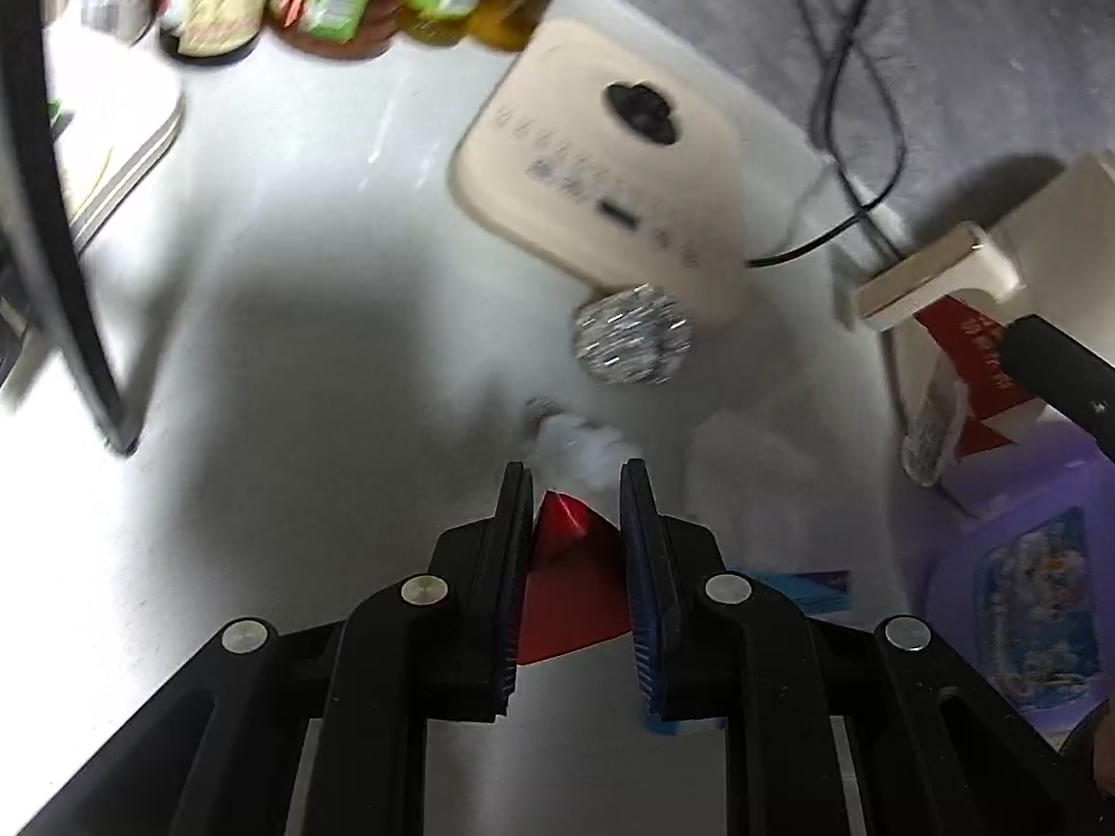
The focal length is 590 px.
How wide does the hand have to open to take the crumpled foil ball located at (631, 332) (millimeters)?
54
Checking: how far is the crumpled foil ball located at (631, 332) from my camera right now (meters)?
0.256
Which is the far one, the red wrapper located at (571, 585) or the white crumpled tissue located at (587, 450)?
white crumpled tissue
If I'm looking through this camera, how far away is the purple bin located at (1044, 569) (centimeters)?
22.8
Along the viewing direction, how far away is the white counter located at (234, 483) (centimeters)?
17.1
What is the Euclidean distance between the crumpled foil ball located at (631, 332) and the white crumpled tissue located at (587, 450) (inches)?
2.1
